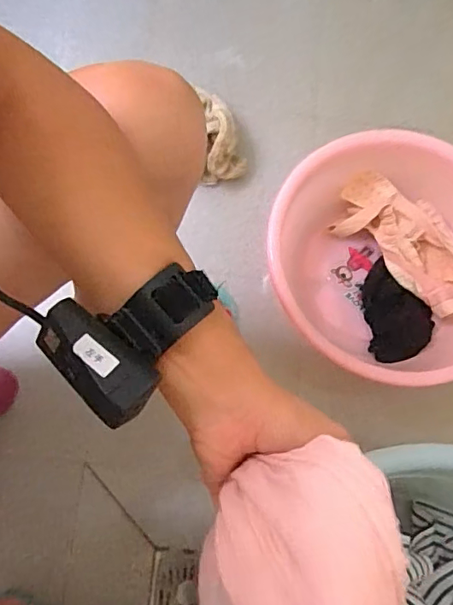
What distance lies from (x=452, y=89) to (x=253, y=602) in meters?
0.993

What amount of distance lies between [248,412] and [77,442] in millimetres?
541

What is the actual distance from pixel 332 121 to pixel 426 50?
0.820 ft

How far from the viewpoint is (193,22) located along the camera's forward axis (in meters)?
1.041

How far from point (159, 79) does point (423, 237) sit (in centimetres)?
58.0

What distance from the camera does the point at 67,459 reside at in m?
0.752

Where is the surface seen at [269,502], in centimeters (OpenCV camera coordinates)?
(2.2, 10.3, 26.9)

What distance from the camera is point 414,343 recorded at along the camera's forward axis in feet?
2.624

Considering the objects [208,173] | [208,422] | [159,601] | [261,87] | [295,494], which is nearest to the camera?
[295,494]

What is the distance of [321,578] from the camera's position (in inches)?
9.20

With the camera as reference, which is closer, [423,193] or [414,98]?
[423,193]

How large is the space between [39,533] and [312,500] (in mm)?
591

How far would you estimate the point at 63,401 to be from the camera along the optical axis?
0.764m

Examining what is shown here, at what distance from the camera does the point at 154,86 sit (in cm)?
33.8

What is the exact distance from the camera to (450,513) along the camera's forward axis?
716 millimetres

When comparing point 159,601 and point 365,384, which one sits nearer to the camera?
point 159,601

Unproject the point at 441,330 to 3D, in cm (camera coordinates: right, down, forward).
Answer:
(32.8, 4.2, 80.3)

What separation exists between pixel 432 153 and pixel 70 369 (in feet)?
2.211

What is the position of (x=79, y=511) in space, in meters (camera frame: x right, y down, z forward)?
(-0.210, 0.297, 0.735)

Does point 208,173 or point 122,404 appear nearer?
point 122,404

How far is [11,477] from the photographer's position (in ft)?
2.398

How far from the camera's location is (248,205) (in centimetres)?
82.1

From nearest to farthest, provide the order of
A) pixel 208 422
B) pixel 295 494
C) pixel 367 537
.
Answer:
1. pixel 367 537
2. pixel 295 494
3. pixel 208 422
